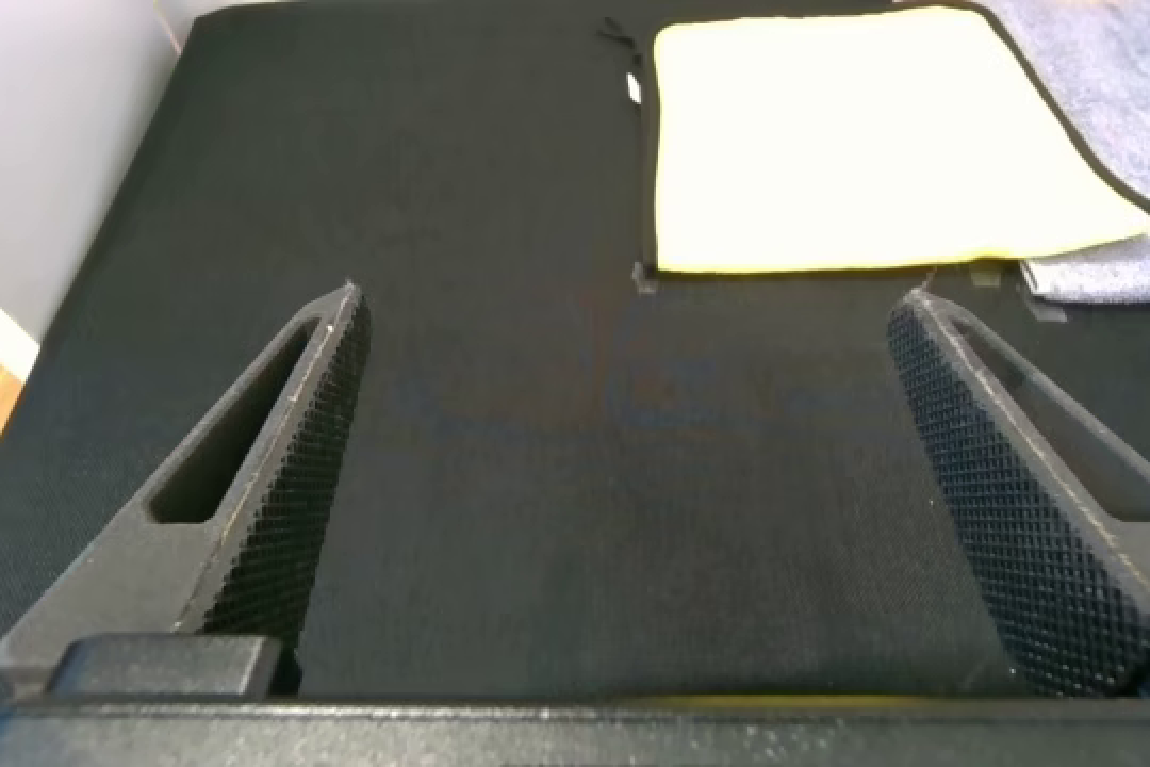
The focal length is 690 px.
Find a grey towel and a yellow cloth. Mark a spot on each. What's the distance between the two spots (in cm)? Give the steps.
Grey towel: pixel (1144, 62), depth ≈ 56.3 cm
Yellow cloth: pixel (865, 145), depth ≈ 49.2 cm
Gap across the image ≈ 28.0 cm
Depth gap = 56.3 - 49.2 = 7.1 cm
Total distance = √(gap across the image² + depth gap²) = √(28.0² + 7.1²) = 28.9 cm
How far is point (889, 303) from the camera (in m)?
0.411
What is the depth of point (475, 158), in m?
0.497
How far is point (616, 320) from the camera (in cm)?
40.3
